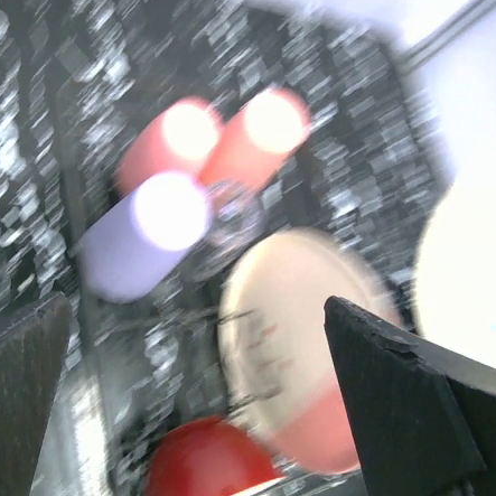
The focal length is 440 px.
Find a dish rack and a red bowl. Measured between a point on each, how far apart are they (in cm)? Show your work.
Dish rack: pixel (358, 184), depth ≈ 66.5 cm
Red bowl: pixel (207, 460), depth ≈ 32.6 cm
Difference in the image plane ≈ 34.7 cm
Depth difference = 66.5 - 32.6 = 33.9 cm
Total distance = √(difference in the image plane² + depth difference²) = √(34.7² + 33.9²) = 48.5 cm
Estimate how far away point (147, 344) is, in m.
0.45
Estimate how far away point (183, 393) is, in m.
0.45
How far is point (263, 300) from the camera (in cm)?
42.4
